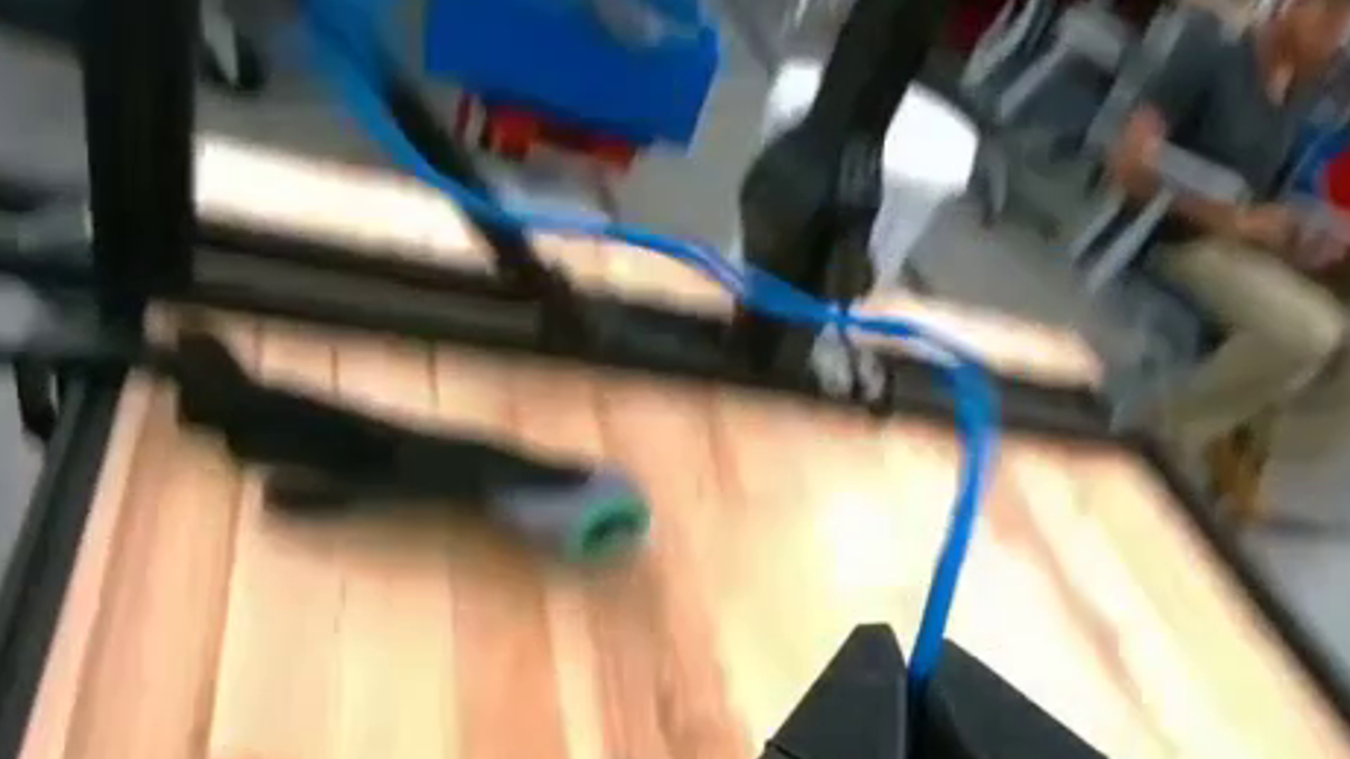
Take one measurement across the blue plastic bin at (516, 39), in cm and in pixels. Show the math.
True span ≈ 53.7 cm
Opposite edges: (426, 61), (718, 61)
Span in the image = 718 − 426 = 292 px
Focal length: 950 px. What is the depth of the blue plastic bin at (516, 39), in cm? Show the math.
Depth = focal length × true span ÷ span in the image = 950 × 53.7 ÷ 292 = 174.7 cm
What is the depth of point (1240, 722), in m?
0.609
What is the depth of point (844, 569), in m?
0.557
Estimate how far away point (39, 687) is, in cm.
33.3
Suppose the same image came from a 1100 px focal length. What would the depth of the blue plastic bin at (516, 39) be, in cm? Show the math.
Depth = focal length × true span ÷ span in the image = 1100 × 53.7 ÷ 292 = 202.3 cm
